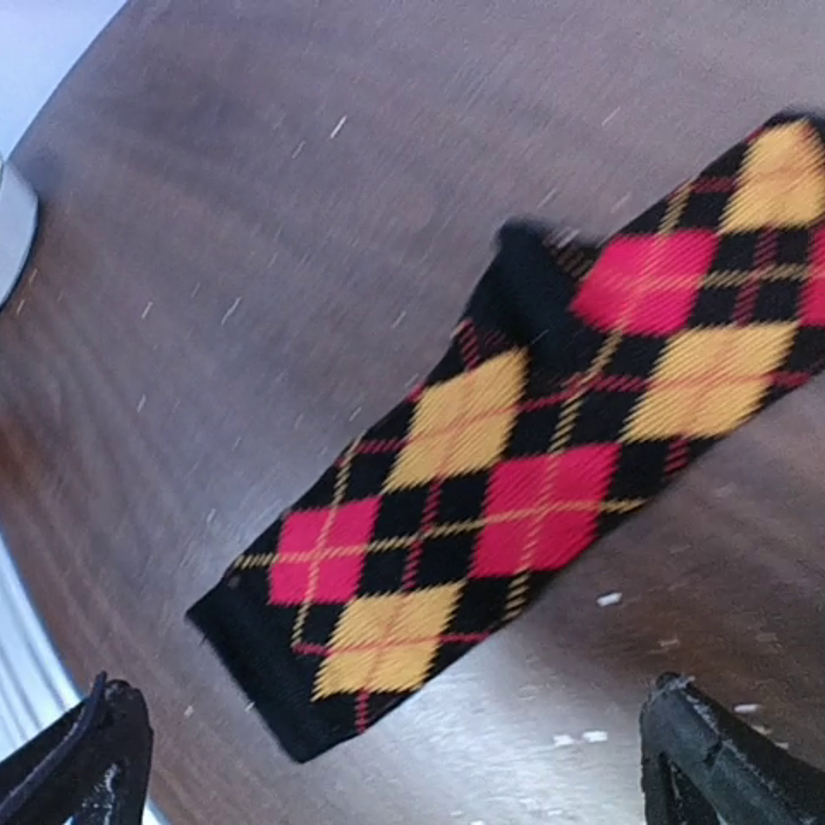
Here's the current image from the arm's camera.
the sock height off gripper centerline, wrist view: up by 7 mm
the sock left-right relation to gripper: right
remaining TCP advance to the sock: 79 mm
